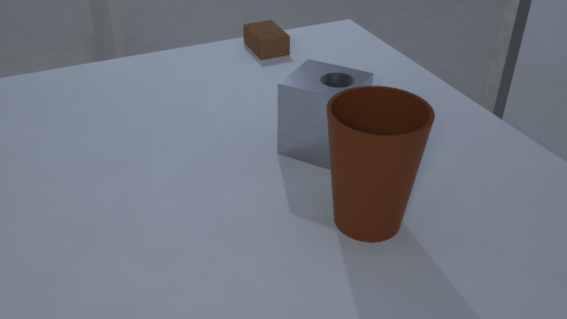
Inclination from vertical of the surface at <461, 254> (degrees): 90
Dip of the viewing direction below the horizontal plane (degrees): 34
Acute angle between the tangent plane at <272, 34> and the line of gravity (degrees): 88
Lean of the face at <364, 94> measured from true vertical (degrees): 7
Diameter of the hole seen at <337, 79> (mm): 28
